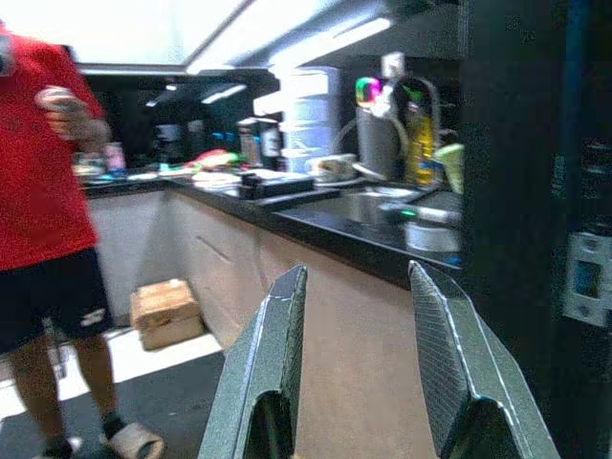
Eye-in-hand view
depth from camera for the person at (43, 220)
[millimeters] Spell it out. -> Nine hundred sixty-seven millimetres
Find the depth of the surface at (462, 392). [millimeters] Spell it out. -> Sixty-seven millimetres
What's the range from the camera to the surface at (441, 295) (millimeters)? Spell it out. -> Eighty-six millimetres
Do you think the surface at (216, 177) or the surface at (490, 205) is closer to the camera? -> The surface at (490, 205)
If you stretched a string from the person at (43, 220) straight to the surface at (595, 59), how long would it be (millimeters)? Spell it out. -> One thousand one hundred thirteen millimetres
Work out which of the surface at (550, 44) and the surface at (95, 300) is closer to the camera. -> The surface at (550, 44)
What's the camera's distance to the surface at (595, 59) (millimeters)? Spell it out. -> Two hundred fifty-two millimetres
